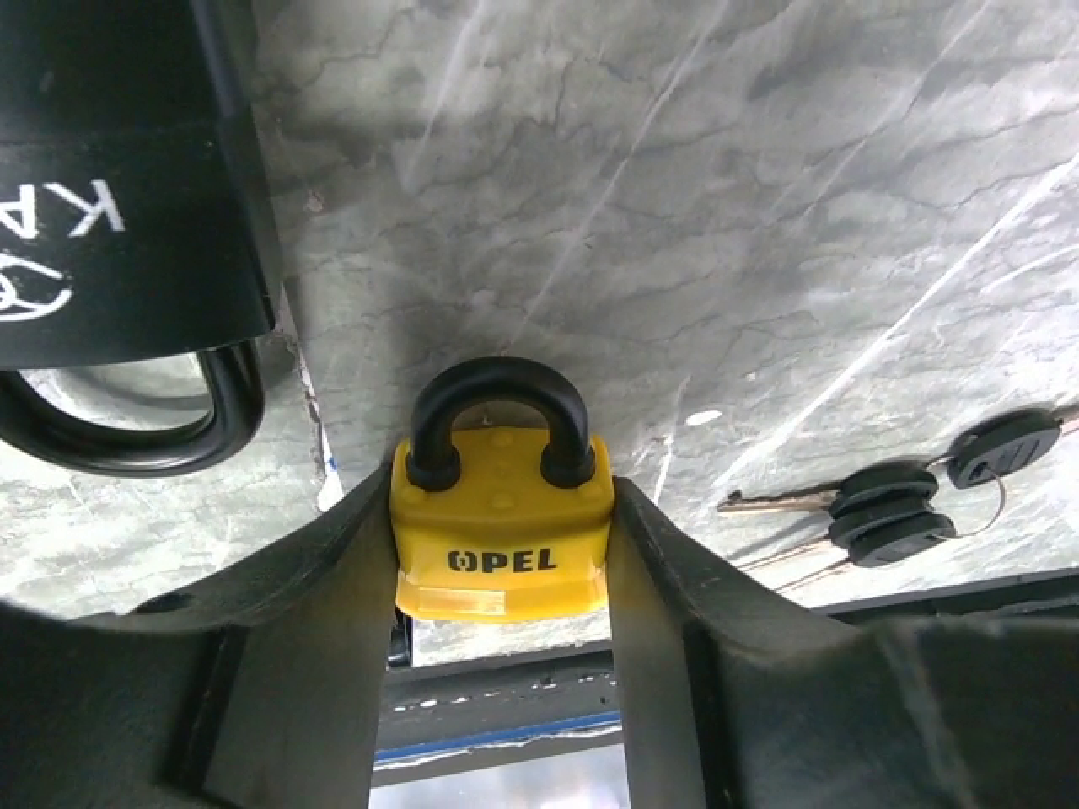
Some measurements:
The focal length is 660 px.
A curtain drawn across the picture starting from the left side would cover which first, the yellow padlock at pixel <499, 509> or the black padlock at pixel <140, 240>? The black padlock.
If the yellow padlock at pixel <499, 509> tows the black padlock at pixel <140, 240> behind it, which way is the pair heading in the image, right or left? Right.
